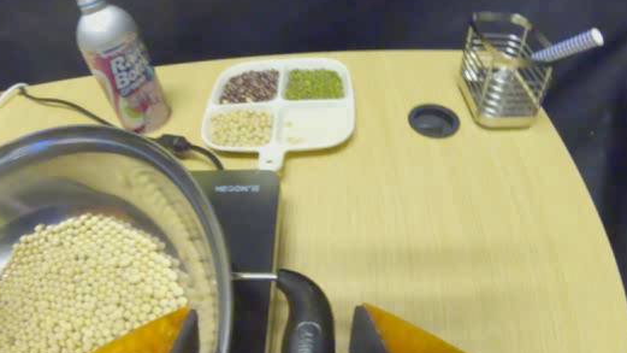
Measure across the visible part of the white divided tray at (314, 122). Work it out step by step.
Physical size ~ 16.5 cm
Edges: (205, 114), (354, 114)
Apparent size = 354 - 205 = 149 px
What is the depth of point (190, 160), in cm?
39.7
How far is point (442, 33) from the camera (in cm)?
54.1
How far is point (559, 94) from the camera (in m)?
0.60
